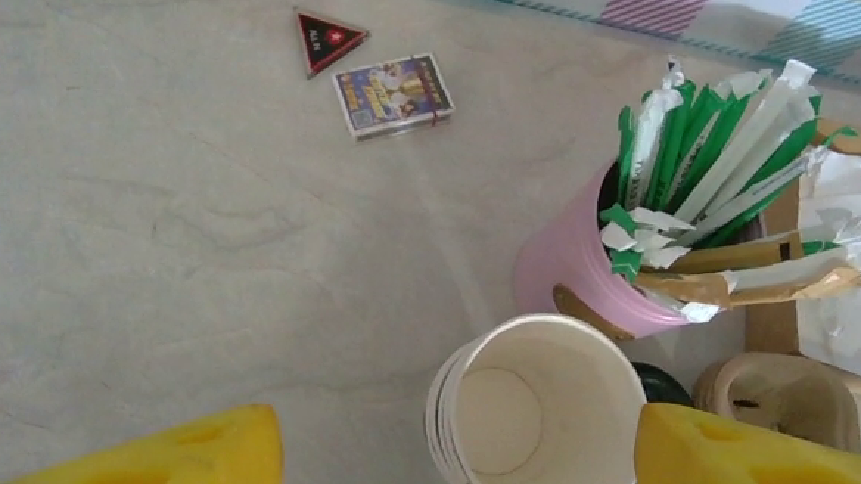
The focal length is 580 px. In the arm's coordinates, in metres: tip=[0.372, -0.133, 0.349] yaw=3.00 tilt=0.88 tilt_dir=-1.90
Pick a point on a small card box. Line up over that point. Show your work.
Small card box: pixel (392, 96)
Where the gripper would land: (350, 459)
Error right in the image ≈ 0.017 m
Error up in the image ≈ 0.271 m
Image right, in the arm's axes = (cos(yaw), sin(yaw)) = (cos(3.00), sin(3.00)) = (-0.990, 0.141)
Image up, in the arm's axes = (-sin(yaw), cos(yaw)) = (-0.141, -0.990)
Move = error right × image right + error up × image up = 0.017 × (-0.990, 0.141) + 0.271 × (-0.141, -0.990) = (-0.055, -0.266) m
New position = tip + move = (0.372, -0.133) + (-0.055, -0.266) = (0.317, -0.399) m
Length of the move = √((-0.055)² + (-0.266)²) = 0.272 m
Lined up already (within 0.02 m)? 0.272 ≥ 0.02, so no
